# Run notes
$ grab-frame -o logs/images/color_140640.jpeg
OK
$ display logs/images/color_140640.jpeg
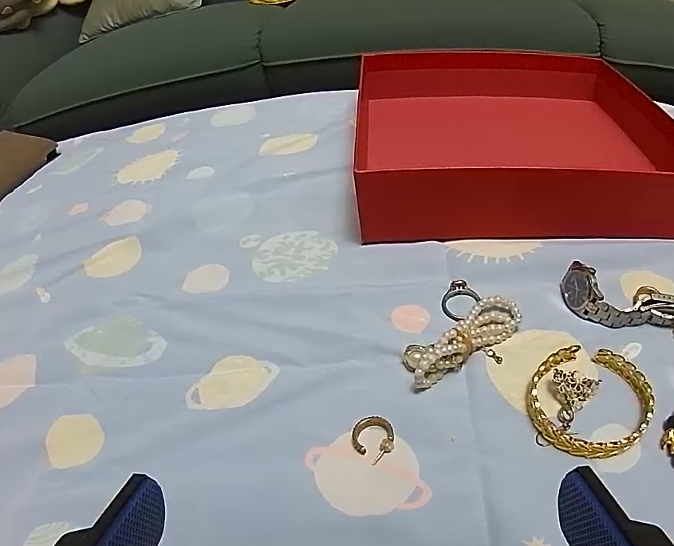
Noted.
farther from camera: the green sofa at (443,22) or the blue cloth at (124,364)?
The green sofa.
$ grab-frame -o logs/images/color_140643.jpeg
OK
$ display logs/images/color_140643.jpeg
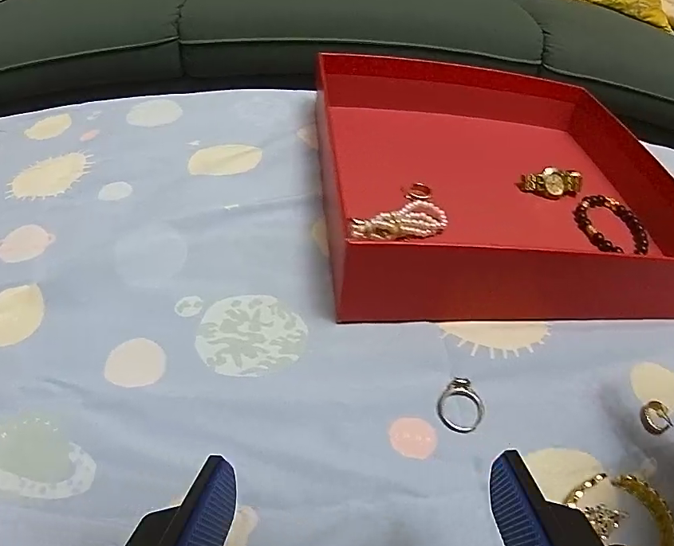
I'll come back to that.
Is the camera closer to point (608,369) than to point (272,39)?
Yes.
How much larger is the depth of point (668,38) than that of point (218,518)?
87.5 cm.
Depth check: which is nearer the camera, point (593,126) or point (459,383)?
Point (459,383).
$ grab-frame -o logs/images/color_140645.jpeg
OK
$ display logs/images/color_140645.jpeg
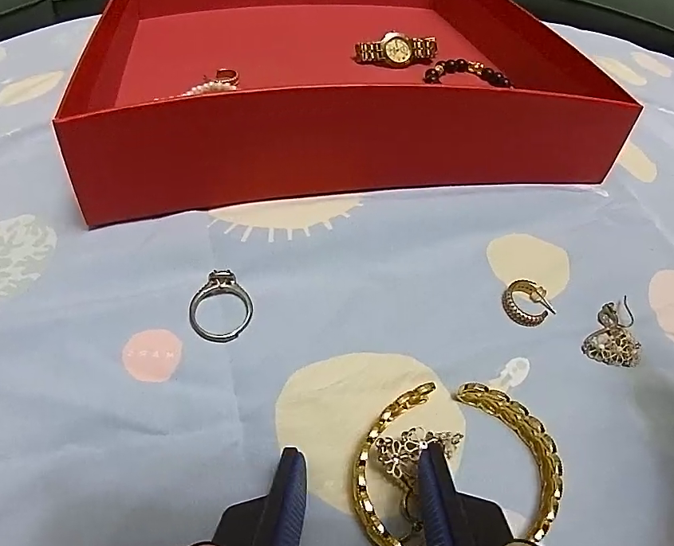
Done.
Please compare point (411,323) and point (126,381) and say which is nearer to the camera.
Point (126,381).
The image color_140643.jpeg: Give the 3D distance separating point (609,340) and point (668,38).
123.1 cm.
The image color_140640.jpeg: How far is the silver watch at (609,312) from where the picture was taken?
21.9 cm.
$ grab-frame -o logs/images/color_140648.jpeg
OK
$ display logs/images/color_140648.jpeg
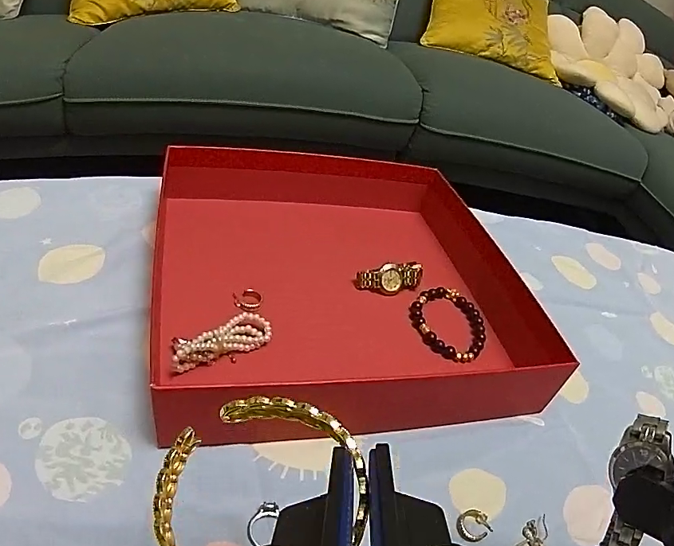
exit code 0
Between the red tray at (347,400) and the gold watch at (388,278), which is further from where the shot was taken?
The gold watch.
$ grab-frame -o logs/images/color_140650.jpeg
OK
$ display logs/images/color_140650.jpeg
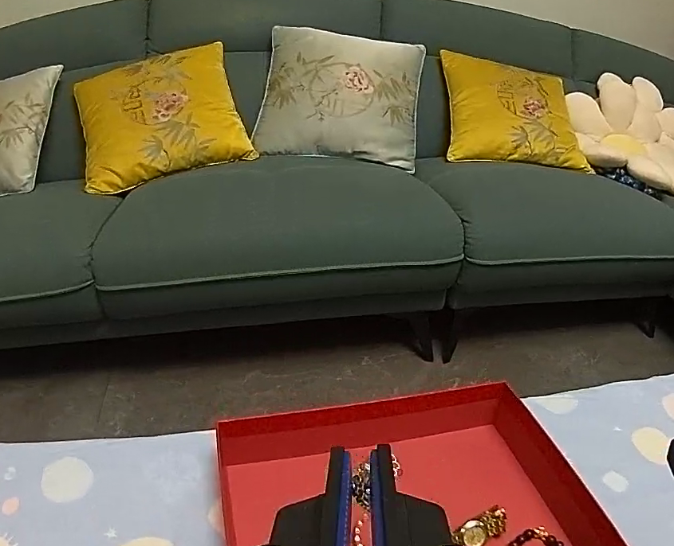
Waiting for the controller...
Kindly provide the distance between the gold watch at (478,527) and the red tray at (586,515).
7.8 cm.
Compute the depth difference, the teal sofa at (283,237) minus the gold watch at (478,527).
58.6 cm.
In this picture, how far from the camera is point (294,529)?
9.0 cm.
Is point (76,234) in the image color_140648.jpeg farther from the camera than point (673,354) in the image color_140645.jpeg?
Yes.
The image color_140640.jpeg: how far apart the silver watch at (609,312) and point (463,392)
8.8 cm.
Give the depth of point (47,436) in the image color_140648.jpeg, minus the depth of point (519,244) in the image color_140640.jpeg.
-6.4 cm.
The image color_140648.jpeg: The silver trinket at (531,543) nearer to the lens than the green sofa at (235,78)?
Yes.
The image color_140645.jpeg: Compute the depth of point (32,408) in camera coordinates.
12.6 cm.
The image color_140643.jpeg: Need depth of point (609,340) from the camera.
23.4 cm.
